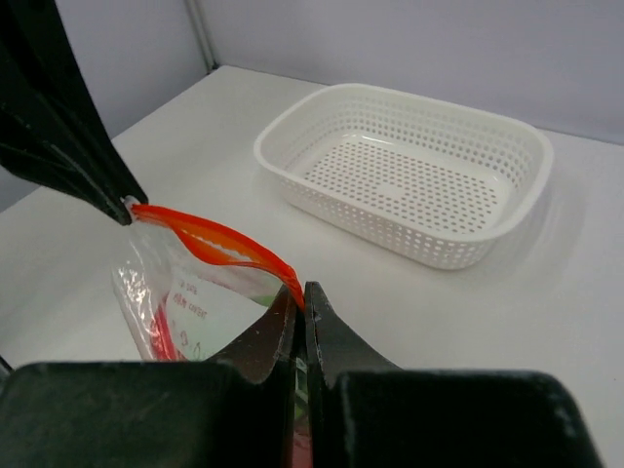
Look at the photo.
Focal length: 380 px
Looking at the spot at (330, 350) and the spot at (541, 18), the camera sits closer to the spot at (330, 350).
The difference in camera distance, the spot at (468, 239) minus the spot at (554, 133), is -23.1cm.
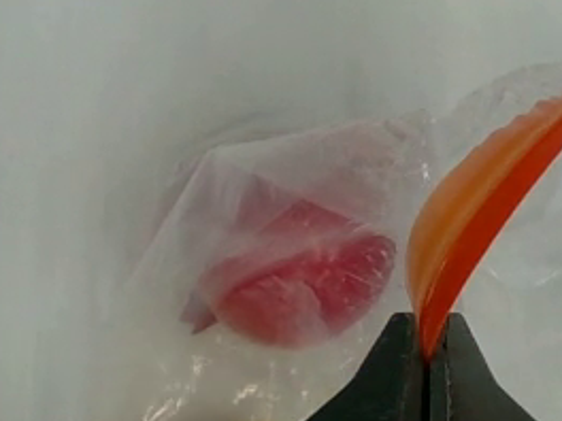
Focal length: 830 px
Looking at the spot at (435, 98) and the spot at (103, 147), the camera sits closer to the spot at (103, 147).
